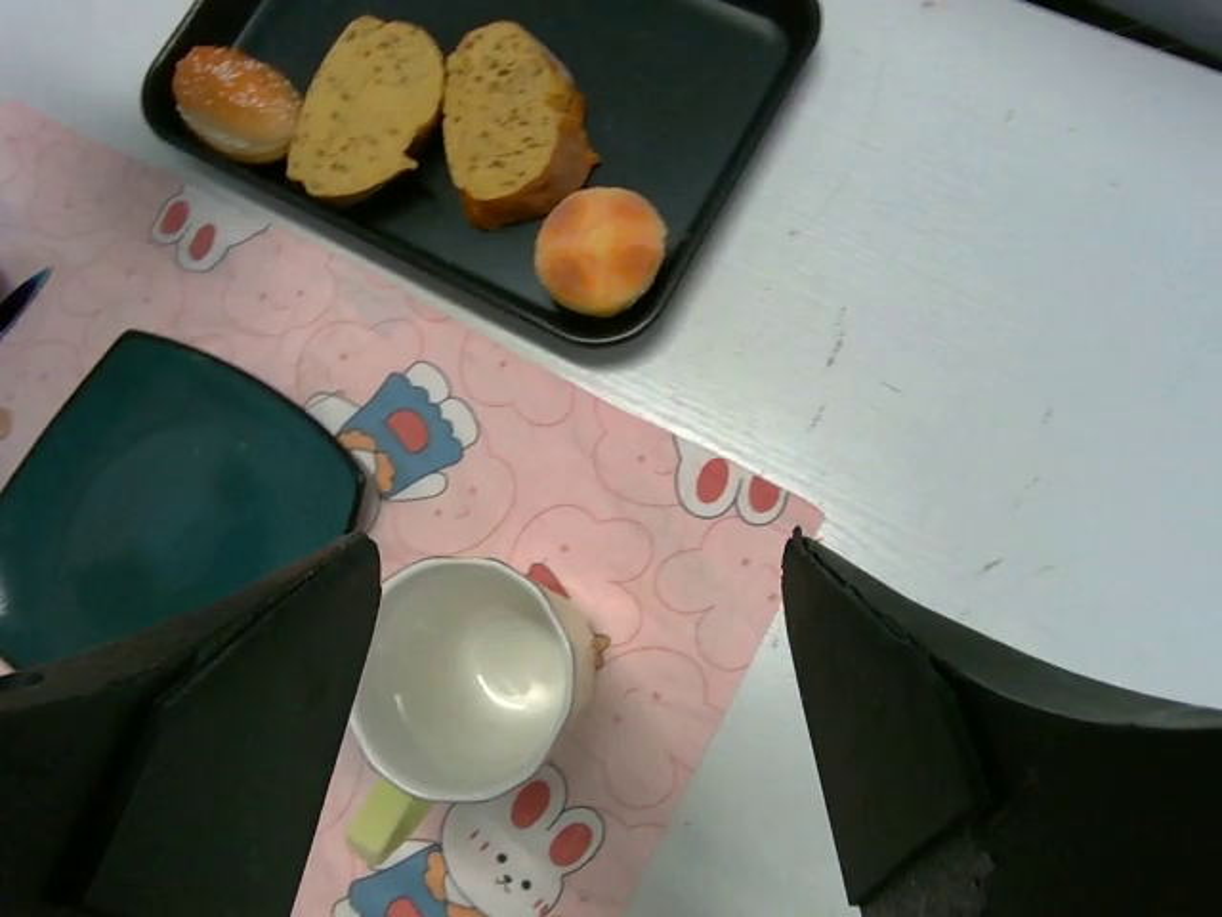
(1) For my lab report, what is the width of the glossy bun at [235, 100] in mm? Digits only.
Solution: 70
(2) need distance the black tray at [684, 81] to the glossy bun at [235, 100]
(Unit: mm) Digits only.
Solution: 245
